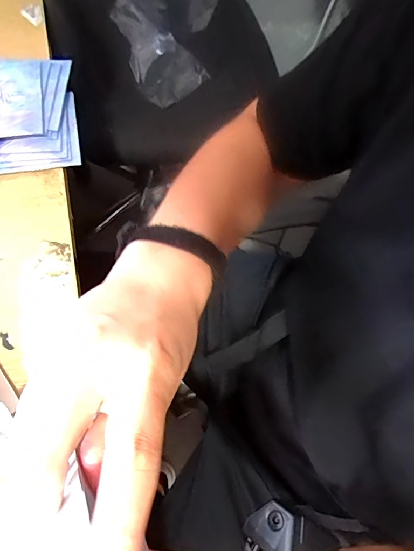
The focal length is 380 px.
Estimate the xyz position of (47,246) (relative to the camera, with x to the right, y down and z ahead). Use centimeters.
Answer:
(-17.7, -3.1, 41.4)

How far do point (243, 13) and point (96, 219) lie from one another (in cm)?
61.6

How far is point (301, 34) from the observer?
1.79m

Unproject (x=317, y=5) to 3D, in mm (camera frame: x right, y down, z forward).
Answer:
(423, -1060, 1760)

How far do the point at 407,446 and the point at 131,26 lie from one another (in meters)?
0.87

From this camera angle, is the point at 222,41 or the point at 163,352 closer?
the point at 163,352

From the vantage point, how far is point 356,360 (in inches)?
12.84

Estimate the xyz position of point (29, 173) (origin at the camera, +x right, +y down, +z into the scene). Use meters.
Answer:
(-0.211, -0.119, 0.452)

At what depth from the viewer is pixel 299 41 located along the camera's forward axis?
181.2 cm

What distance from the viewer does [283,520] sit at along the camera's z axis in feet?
0.70

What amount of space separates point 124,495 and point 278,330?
369 mm

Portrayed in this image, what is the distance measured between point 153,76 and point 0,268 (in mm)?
577

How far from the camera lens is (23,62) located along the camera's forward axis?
19.48 inches

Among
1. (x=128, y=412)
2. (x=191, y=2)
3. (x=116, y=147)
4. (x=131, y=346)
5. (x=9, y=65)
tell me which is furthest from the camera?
(x=191, y=2)

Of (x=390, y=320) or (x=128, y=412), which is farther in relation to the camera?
(x=390, y=320)

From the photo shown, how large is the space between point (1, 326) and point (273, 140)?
315mm

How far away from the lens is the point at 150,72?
2.633 ft

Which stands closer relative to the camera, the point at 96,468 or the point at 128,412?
the point at 128,412

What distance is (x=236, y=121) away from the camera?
40.5 centimetres

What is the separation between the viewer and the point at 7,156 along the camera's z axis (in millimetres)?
447

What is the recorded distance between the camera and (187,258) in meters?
0.26

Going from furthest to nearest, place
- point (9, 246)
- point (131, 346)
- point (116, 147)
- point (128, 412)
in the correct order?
1. point (116, 147)
2. point (9, 246)
3. point (131, 346)
4. point (128, 412)

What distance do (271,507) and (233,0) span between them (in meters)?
1.04
